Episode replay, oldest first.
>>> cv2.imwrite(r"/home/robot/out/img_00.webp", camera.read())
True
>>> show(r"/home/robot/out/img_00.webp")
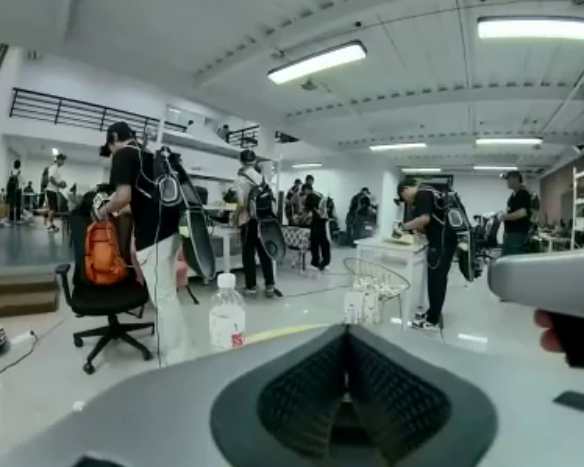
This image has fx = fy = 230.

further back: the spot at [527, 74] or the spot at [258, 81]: The spot at [258, 81]
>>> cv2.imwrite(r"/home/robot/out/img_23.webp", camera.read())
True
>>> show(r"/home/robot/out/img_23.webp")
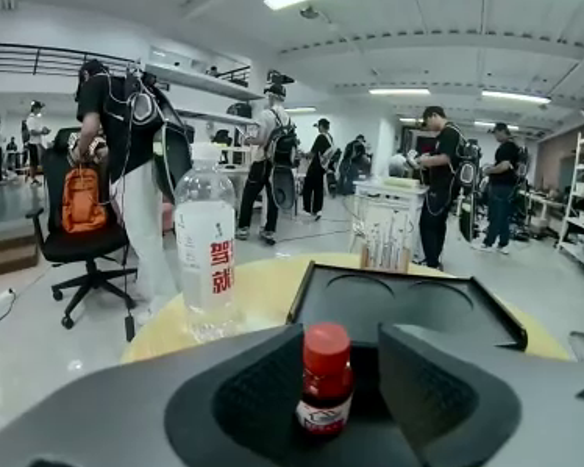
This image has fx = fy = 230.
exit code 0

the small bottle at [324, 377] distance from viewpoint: 0.14 m
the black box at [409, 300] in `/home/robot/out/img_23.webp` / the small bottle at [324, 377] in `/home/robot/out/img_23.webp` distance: 0.16 m
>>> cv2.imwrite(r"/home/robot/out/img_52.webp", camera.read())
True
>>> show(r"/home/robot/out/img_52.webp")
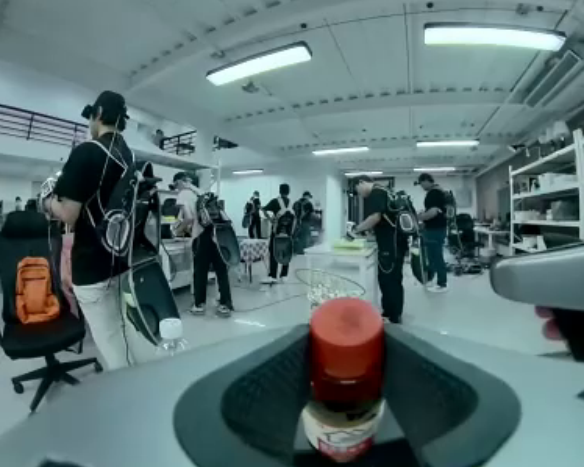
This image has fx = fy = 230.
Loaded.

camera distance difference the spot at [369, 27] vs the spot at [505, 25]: 0.76 m
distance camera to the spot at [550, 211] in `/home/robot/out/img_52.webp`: 1.92 m
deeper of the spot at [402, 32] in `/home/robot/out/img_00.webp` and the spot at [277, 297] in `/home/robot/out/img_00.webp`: The spot at [277, 297] in `/home/robot/out/img_00.webp`
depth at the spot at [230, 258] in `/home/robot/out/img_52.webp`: 2.56 m
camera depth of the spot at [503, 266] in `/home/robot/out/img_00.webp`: 0.09 m
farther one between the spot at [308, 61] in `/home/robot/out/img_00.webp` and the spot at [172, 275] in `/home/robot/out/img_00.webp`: The spot at [308, 61] in `/home/robot/out/img_00.webp`
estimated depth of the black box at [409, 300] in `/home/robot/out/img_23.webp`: 0.25 m
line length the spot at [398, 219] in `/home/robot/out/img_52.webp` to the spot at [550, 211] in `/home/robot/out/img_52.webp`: 2.38 m
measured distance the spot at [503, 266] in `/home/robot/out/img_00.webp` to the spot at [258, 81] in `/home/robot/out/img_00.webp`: 3.81 m
